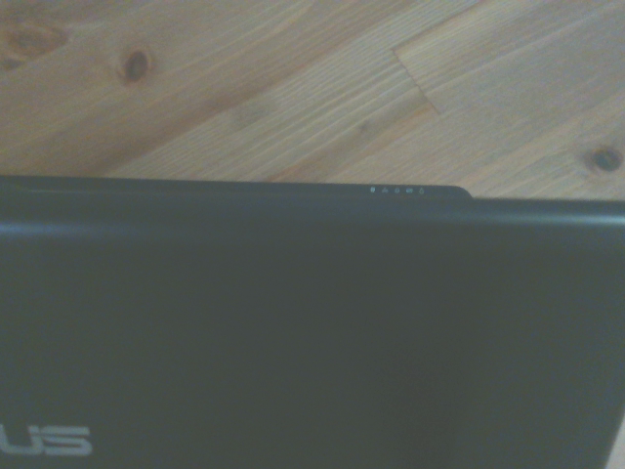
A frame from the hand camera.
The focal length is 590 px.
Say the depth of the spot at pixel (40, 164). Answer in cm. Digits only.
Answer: 27.2
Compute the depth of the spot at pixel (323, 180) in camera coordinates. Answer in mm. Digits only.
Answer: 270
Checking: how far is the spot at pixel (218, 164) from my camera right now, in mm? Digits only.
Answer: 272
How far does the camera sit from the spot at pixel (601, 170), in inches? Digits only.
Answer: 10.7
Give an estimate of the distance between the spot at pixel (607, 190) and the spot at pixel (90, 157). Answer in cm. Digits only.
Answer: 23.5
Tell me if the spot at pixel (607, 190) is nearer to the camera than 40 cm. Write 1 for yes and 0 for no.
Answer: 1
